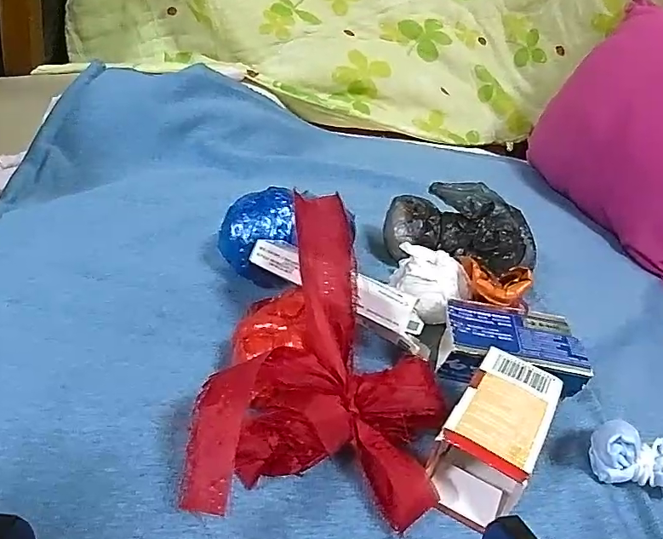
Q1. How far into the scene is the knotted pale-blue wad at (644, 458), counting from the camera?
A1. Around 24.3 centimetres.

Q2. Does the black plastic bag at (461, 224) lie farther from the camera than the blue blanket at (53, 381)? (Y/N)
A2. Y.

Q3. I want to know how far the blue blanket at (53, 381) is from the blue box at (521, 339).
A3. Around 27.8 centimetres.

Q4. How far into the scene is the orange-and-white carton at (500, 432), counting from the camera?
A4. Around 22.1 centimetres.

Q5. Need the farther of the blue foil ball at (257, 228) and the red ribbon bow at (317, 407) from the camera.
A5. The blue foil ball.

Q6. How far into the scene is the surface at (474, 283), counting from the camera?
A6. Around 32.5 centimetres.

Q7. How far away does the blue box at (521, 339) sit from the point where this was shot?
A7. Around 29.7 centimetres.

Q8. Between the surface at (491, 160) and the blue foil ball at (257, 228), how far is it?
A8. Around 52.6 centimetres.

